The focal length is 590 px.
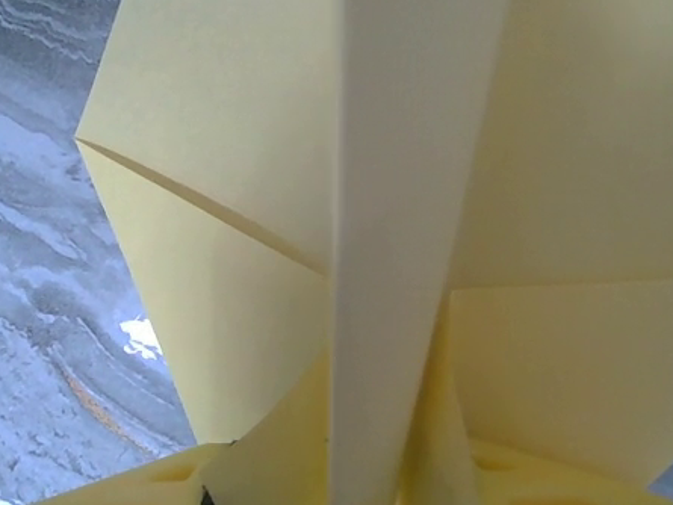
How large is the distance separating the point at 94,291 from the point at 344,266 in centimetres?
4.8

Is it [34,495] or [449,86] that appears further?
[34,495]

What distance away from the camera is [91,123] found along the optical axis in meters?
0.100

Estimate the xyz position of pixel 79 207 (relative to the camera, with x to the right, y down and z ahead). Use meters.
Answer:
(-0.046, -0.008, 0.104)

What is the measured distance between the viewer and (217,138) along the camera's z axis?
95 mm

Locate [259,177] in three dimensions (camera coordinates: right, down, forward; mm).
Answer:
(-12, -12, 95)

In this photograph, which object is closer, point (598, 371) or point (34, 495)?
point (598, 371)

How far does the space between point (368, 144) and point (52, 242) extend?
61mm

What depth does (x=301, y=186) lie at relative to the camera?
94 mm

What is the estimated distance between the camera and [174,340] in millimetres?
105

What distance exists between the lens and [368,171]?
9.0 cm

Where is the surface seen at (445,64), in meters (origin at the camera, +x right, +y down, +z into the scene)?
(0.016, -0.027, 0.085)

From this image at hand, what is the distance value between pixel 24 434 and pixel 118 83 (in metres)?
0.073

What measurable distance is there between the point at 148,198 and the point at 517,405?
70 mm

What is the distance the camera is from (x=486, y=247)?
91 mm

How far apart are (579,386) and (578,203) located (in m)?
0.028

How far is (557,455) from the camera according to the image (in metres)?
0.095

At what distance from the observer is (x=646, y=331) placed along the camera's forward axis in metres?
0.088

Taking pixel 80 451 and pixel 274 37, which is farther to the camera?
pixel 80 451

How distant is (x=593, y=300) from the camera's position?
89 millimetres
